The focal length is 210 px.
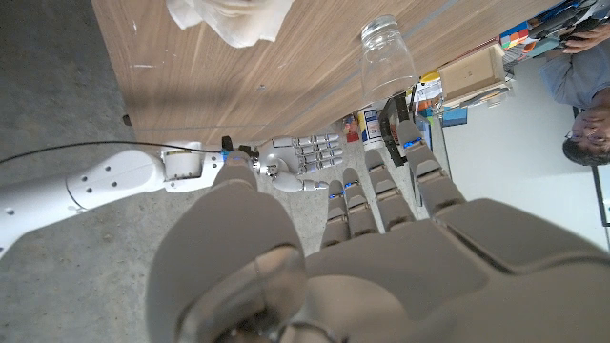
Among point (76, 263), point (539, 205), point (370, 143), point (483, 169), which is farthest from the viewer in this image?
point (483, 169)

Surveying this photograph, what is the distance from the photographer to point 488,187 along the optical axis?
1.925 m

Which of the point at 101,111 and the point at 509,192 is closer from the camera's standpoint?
the point at 101,111

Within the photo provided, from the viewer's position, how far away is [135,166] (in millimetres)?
341

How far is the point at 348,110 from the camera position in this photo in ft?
2.777

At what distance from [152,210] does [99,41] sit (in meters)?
0.557

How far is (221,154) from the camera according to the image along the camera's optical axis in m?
0.399

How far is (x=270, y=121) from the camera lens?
769 millimetres

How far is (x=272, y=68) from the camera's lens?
0.425 metres

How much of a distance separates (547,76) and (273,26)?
64.60 inches

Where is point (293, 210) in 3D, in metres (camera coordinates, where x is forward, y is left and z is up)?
(1.098, 0.067, -0.134)

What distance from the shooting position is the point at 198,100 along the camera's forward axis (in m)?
0.489

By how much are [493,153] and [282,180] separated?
7.269 ft

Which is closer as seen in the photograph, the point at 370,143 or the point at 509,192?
the point at 370,143

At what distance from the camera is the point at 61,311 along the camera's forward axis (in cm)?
60.8

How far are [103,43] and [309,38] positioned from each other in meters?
0.819

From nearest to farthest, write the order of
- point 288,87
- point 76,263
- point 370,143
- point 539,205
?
point 288,87, point 76,263, point 370,143, point 539,205

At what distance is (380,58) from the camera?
1.190ft

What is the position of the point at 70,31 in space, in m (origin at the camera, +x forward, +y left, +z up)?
(0.680, 0.758, 0.443)

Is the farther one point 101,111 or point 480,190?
point 480,190

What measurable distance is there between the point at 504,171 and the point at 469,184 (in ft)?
0.921

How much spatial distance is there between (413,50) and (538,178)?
197.9cm

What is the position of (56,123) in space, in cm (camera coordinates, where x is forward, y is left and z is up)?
(64.5, 76.1, 16.5)
